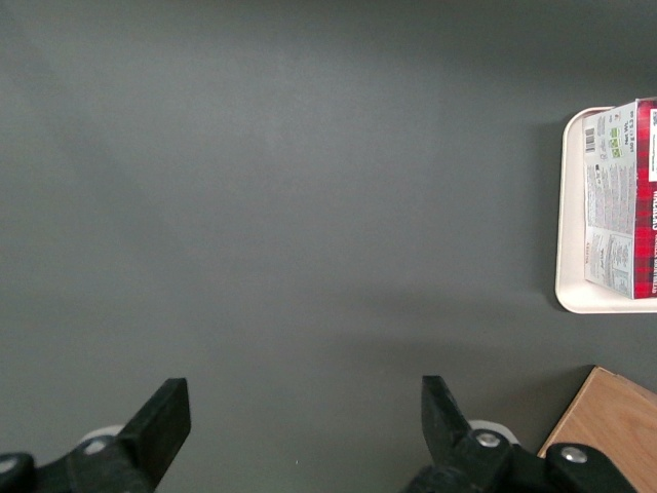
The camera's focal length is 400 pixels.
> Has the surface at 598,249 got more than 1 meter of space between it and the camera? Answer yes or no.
No
